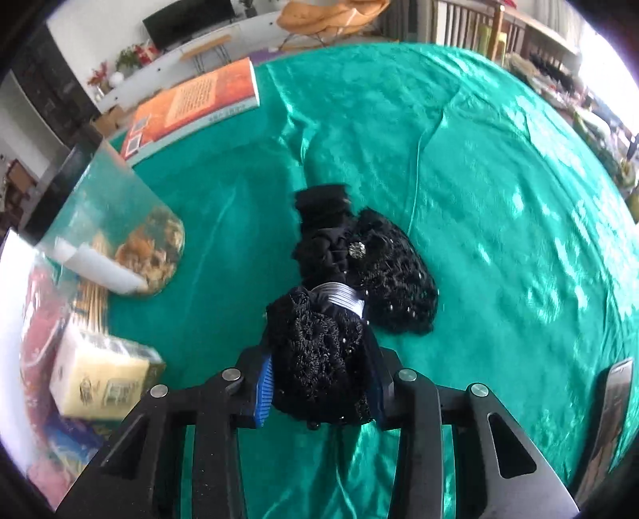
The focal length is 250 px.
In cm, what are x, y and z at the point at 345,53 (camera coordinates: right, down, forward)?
(4.6, -32.9, 27.8)

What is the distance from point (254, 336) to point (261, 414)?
0.224 ft

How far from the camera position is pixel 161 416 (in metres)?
0.054

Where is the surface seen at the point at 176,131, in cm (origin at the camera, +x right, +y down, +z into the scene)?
(-16.3, -15.4, 22.3)

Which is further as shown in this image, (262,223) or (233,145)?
(233,145)

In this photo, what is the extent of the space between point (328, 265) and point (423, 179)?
106 mm

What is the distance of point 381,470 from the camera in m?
0.091

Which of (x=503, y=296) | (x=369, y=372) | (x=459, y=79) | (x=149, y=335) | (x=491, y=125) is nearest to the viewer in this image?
(x=369, y=372)

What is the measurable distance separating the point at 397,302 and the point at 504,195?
132mm

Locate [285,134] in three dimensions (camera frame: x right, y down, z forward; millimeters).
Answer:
(-27, -116, 198)

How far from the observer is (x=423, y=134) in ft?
0.584

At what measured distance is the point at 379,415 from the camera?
0.066 m

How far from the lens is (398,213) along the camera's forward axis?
0.150m

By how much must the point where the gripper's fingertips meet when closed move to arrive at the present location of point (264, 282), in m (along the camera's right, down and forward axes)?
(-0.032, -0.026, 0.016)

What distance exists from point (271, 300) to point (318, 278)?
4.0 cm

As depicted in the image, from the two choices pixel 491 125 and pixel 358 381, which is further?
pixel 491 125

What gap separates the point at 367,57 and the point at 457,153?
243mm

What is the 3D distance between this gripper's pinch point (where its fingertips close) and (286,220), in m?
0.075

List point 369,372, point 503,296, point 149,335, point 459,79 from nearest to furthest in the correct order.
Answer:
1. point 369,372
2. point 503,296
3. point 149,335
4. point 459,79

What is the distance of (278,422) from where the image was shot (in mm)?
111

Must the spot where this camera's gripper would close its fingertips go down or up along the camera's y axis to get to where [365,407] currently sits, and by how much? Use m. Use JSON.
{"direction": "down", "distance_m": 0.023}

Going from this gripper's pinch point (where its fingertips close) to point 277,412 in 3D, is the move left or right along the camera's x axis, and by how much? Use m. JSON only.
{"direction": "left", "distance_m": 0.022}

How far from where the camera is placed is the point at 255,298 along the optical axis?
142mm

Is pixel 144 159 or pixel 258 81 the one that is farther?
pixel 258 81

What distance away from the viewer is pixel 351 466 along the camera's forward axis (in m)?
0.095

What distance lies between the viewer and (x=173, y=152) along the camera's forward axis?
223 millimetres

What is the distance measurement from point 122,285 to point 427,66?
0.431 m
